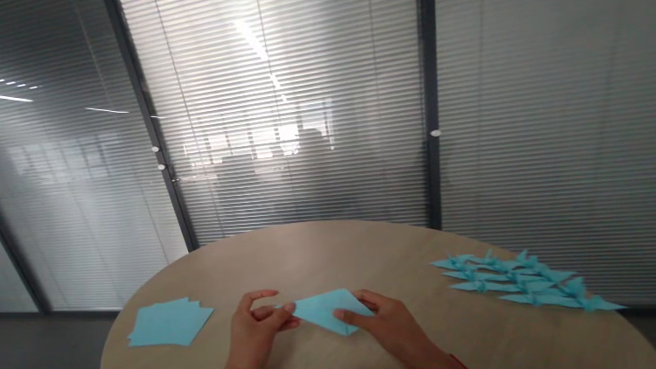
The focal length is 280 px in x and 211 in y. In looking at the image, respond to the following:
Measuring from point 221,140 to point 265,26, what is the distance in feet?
1.889

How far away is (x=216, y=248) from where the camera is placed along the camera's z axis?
2.604 feet

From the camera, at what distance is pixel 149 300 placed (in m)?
0.533

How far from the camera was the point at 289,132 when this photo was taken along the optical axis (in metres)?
1.143

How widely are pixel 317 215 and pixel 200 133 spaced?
29.05 inches

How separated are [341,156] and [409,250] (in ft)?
2.040

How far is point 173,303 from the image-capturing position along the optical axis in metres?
0.514

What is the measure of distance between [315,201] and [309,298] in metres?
0.989

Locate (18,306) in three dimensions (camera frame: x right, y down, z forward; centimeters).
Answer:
(-209.8, 111.9, 142.2)

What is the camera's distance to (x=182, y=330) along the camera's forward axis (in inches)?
16.87

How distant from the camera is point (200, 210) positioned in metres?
1.261

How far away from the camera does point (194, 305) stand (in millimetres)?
509

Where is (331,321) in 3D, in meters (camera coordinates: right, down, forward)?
(0.003, 0.245, 0.379)

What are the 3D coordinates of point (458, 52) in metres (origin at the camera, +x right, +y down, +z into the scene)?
(0.429, -0.607, 1.144)

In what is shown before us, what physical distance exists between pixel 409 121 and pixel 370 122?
0.460 ft

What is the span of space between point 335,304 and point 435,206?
1004 mm

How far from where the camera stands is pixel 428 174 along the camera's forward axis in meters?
1.273

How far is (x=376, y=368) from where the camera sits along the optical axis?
38.6 centimetres
